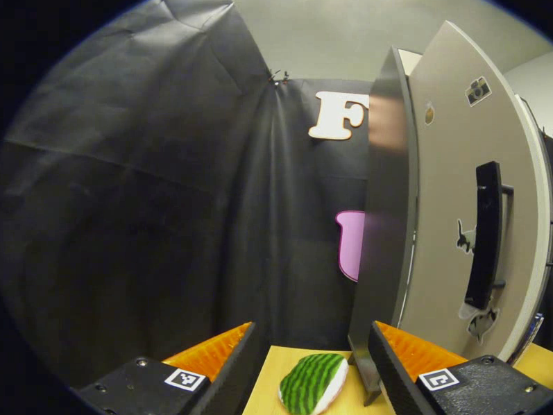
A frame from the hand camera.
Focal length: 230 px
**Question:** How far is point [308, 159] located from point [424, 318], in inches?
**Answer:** ~29.7 in

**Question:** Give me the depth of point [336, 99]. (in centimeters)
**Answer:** Close to 88.7 cm.

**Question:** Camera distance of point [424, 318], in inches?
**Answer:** Around 9.3 in.

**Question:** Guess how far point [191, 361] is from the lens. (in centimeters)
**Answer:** 8.1 cm, roughly.

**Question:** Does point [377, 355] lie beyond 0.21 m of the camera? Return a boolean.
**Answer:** False

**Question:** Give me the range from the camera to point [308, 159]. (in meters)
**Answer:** I'd estimate 0.863 m.

